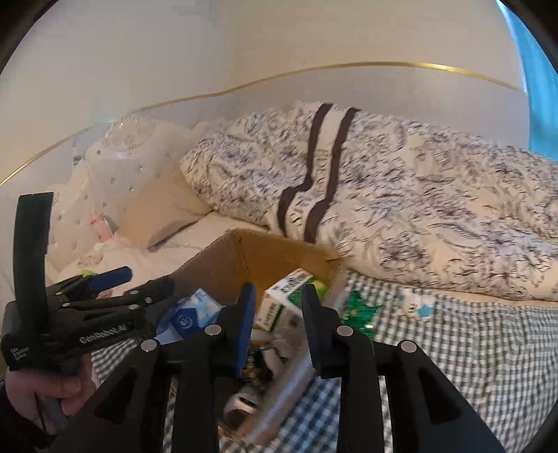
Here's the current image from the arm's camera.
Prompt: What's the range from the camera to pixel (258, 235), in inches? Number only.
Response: 14.3

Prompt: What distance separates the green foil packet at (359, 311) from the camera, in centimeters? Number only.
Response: 32.6

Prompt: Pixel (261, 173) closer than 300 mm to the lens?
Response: no

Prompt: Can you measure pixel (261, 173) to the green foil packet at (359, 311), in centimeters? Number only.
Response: 48.8

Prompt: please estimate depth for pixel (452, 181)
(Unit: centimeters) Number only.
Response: 43.3

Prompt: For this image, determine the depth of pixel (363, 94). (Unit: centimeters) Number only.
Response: 85.8

